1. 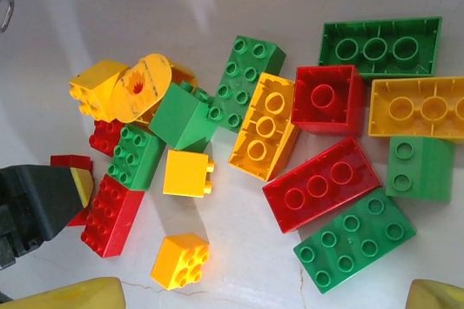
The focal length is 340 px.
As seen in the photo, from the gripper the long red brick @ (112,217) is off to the left.
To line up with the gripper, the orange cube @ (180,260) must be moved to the right in this image.
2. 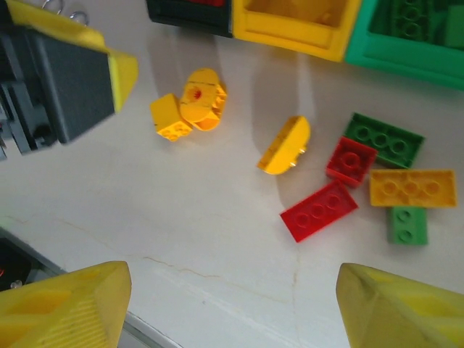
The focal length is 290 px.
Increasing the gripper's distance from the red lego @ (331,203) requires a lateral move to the left.
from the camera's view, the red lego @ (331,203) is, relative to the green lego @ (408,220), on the left.
